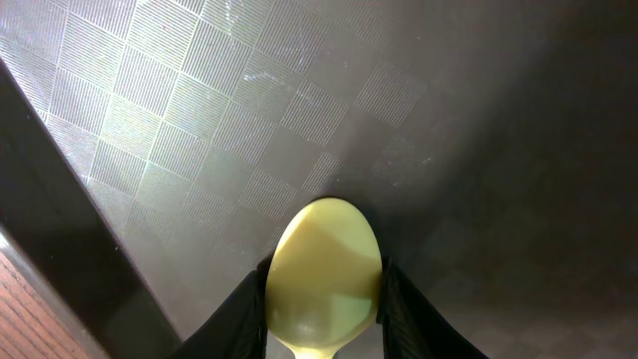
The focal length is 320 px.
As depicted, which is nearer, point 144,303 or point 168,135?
point 168,135

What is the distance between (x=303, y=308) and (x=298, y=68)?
58mm

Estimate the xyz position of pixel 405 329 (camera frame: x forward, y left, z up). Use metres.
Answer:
(0.065, -0.018, -0.031)

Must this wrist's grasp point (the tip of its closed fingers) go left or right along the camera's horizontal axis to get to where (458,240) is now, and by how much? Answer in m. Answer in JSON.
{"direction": "right", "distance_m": 0.040}

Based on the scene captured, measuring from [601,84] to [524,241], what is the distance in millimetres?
43

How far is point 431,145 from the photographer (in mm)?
78

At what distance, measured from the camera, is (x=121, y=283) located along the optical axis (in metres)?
0.096

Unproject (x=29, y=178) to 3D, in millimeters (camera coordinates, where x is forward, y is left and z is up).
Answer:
(80, 71, 0)

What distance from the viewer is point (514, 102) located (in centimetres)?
7.4

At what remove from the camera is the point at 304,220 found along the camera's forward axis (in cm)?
8.1

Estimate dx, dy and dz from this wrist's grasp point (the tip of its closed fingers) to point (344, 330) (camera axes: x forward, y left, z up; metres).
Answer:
(-0.011, -0.008, -0.005)

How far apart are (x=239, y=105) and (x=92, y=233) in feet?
0.186

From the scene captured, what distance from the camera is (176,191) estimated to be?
0.280ft

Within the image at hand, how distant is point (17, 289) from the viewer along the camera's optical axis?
0.106 metres

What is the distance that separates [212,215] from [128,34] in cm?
4.7

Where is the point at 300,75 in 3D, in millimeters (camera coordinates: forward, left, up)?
(72, 3, 23)

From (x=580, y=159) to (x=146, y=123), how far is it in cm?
10.7

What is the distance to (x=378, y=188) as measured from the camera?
8.4 cm

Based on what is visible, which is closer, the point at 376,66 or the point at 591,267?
the point at 376,66

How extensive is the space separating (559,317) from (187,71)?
12.9cm

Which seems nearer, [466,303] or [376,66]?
[376,66]

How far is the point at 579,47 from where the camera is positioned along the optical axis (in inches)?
2.69

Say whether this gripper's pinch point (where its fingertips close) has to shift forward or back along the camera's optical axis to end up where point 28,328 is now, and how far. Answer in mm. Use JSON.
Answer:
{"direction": "forward", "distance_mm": 19}

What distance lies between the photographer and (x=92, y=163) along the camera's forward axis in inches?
3.25

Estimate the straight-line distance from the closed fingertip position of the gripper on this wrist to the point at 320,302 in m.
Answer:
0.014
